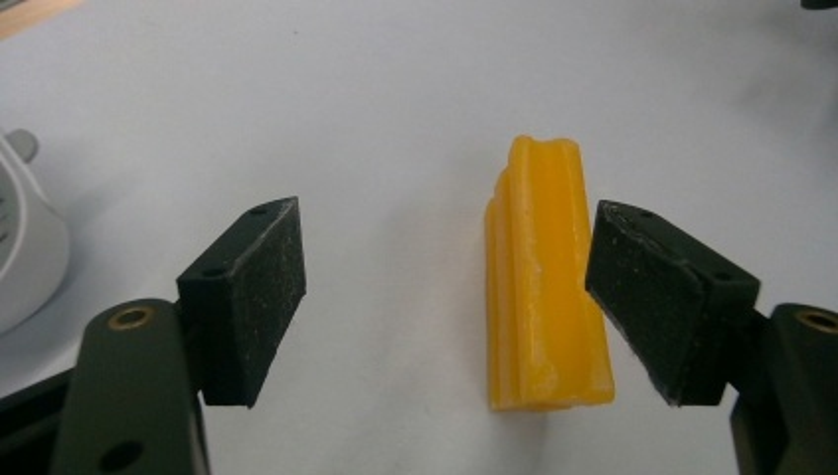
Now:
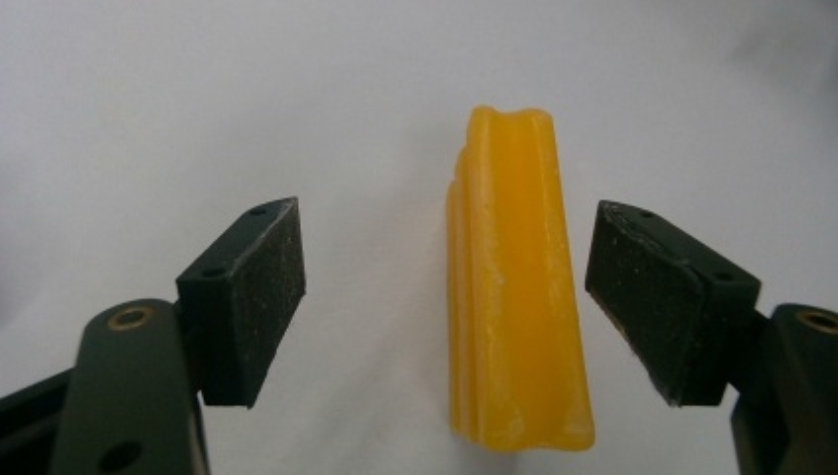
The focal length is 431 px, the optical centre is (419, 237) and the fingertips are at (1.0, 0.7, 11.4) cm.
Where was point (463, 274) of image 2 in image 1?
[503, 270]
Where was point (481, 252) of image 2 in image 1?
[522, 247]
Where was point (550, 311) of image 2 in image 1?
[578, 294]
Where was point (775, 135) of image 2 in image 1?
[775, 167]
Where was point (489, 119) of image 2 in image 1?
[527, 145]
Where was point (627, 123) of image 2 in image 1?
[643, 154]
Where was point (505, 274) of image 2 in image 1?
[542, 265]
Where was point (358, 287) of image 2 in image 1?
[405, 287]
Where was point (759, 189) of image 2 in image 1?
[762, 211]
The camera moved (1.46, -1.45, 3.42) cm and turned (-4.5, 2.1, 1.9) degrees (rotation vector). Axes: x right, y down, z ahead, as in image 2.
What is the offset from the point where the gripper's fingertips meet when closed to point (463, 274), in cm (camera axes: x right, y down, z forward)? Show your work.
Match in image 1: (503, 270)
Lens distortion: small
Corrected for the turn = (503, 270) rotated by (4.5, -2.1, -1.9) degrees = (487, 233)
Shift in y = 233 − 274 = -41 px
Pixels from centre = 233 − 237 = -4 px
Depth = (focal length × move down − pixels from centre × move ahead) / shift = (431 × (-1.45) − (-4) × 3.42) / (-41) = (-624.95 − (-13.68)) / (-41) = -611.27 / (-41) = 14.9 cm
Right of the camera = (x − centre x) × depth / focal length = (463 − 419) × 14.9 / 431 = 1.5 cm
Down from the camera = (y − centre y) × depth / focal length = (274 − 237) × 14.9 / 431 = 1.3 cm
Offset = (right, down, depth) − fingertips = (1.5, 1.3, 14.9) − (1.0, 0.7, 11.4) = (0.5, 0.6, 3.5) cm
If I closed now, would that point be between the fingertips? no
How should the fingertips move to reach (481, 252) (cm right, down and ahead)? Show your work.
Match in image 1: (522, 247)
Lens distortion: small
Corrected for the turn = (522, 247) rotated by (4.5, -2.1, -1.9) degrees = (505, 210)
Shift in y = 210 − 252 = -42 px
Pixels from centre = 210 − 237 = -27 px
Depth = (focal length × move down − pixels from centre × move ahead) / shift = (431 × (-1.45) − (-27) × 3.42) / (-42) = (-624.95 − (-92.34)) / (-42) = -532.61 / (-42) = 12.7 cm
Right of the camera = (x − centre x) × depth / focal length = (481 − 419) × 12.7 / 431 = 1.8 cm
Down from the camera = (y − centre y) × depth / focal length = (252 − 237) × 12.7 / 431 = 0.4 cm
Offset = (right, down, depth) − fingertips = (1.8, 0.4, 12.7) − (1.0, 0.7, 11.4) = (0.8, -0.3, 1.3) cm
If I closed now, would that point be between the fingertips? maybe
